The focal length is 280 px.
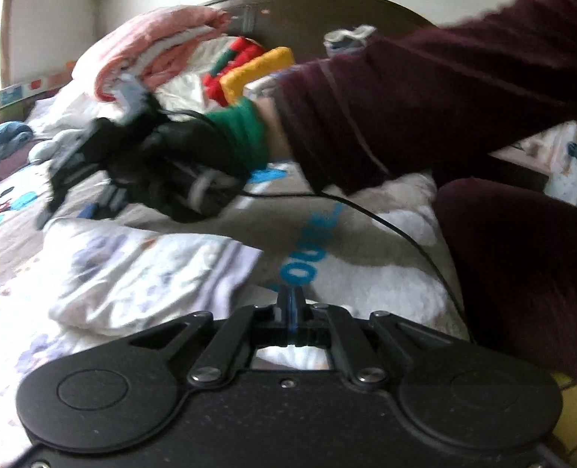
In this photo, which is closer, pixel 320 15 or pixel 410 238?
pixel 410 238

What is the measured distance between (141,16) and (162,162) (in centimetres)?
102.5

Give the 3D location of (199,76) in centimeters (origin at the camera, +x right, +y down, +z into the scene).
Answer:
(-27.1, -47.7, 71.8)

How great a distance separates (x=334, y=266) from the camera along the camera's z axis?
0.763 feet

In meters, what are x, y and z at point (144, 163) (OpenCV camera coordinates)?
(-0.119, -0.058, 0.203)

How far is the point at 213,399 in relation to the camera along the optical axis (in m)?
0.052

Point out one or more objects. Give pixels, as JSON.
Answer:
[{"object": "white printed garment", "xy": [138, 275]}, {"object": "maroon sleeve", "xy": [437, 100]}]

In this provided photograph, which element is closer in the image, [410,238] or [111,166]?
[111,166]

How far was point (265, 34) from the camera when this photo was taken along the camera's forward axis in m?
0.942

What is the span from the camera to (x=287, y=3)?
85.7 cm

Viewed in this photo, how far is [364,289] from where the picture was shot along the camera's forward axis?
210 mm

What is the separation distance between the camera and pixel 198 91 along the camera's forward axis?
2.302ft

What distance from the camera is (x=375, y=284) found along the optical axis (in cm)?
21.5

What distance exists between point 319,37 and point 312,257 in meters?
1.046

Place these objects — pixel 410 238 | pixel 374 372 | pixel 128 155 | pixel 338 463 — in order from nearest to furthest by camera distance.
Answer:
pixel 338 463 < pixel 374 372 < pixel 128 155 < pixel 410 238

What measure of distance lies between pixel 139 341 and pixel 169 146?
17.1 cm

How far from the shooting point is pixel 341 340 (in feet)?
0.244

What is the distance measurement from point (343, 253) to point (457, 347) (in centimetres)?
18.3
